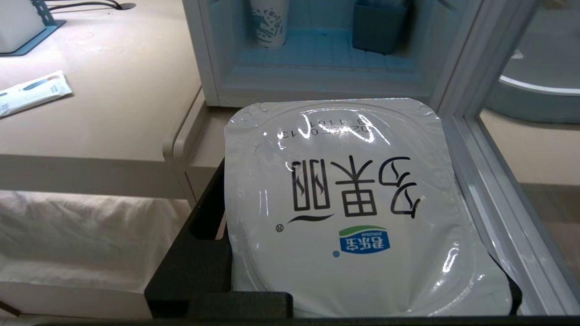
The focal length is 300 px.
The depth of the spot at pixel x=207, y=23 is 405 mm.
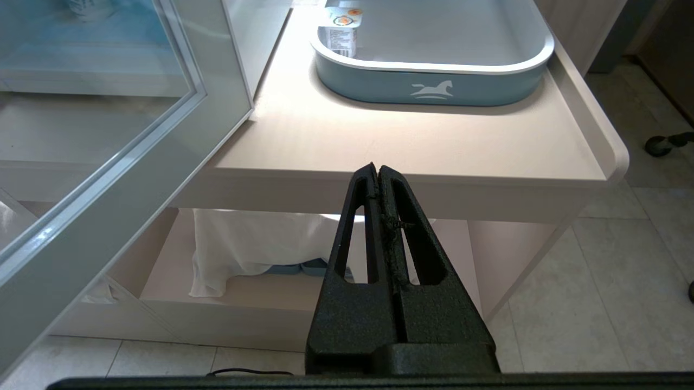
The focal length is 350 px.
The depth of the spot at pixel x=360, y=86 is 484 mm.
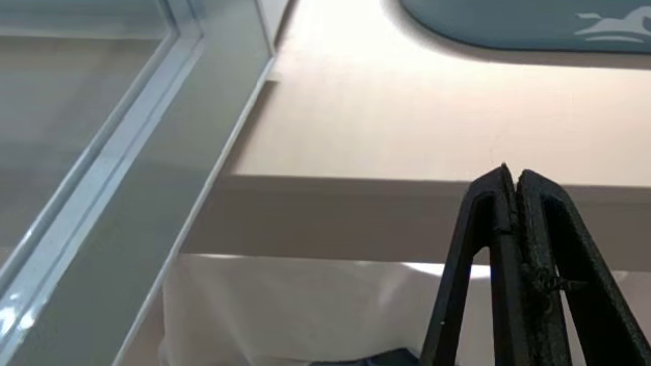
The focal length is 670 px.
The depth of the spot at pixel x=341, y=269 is 712 mm.
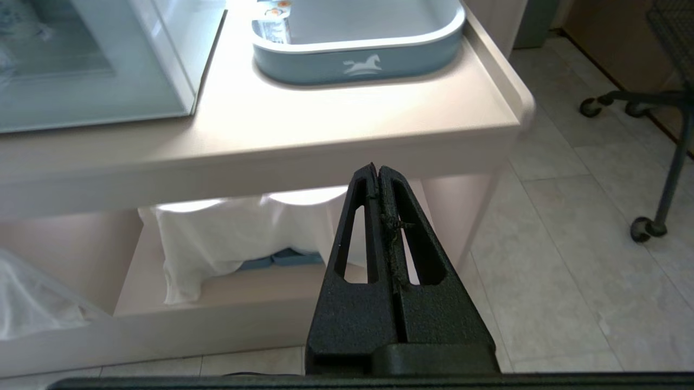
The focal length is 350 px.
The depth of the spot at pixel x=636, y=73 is 1840 mm.
